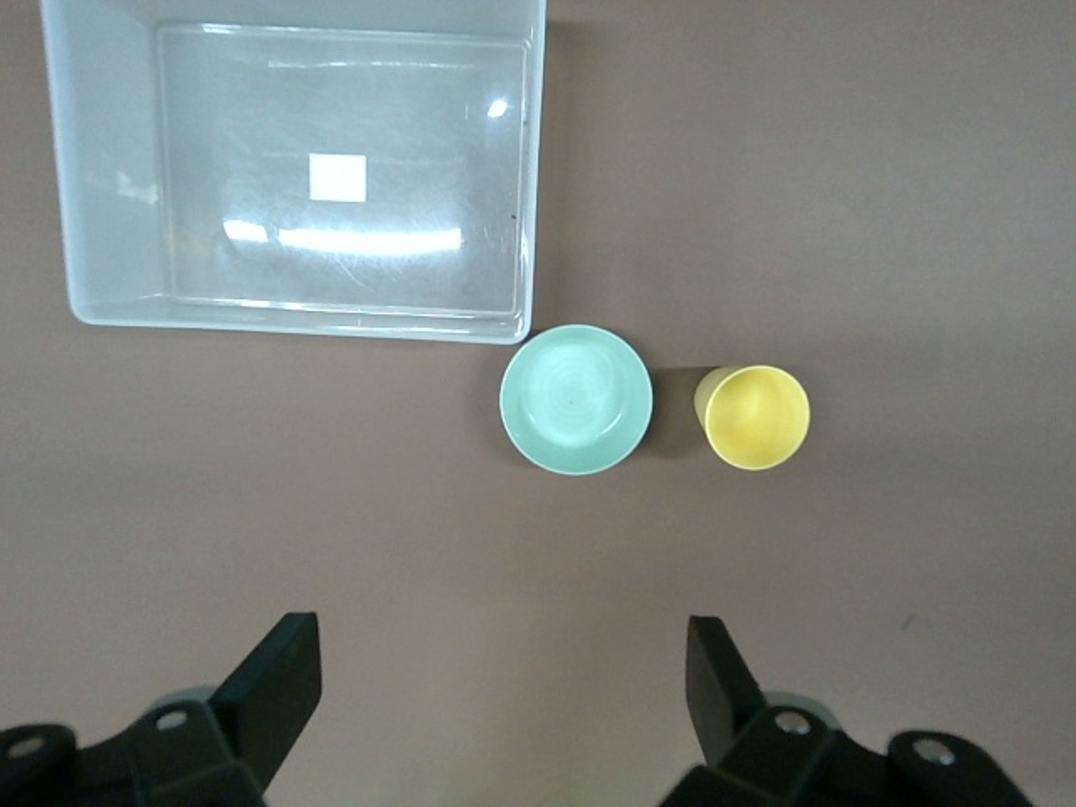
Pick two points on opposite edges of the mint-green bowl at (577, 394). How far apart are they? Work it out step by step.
Physical size ~ 12.4 cm
Edge pixels: (522, 453), (629, 346)
Size in pixels = sqrt((629 - 522)**2 + (453 - 346)**2) = 151 px
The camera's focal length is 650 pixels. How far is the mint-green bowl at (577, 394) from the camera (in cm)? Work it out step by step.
Depth = focal length * physical size / size in pixels = 650 * 12.4 / 151 = 53.4 cm
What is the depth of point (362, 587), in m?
0.59
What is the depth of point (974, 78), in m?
0.51
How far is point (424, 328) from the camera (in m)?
0.49
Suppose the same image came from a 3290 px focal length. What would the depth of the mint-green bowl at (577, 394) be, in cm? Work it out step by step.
Depth = focal length * physical size / size in pixels = 3290 * 12.4 / 151 = 270.2 cm
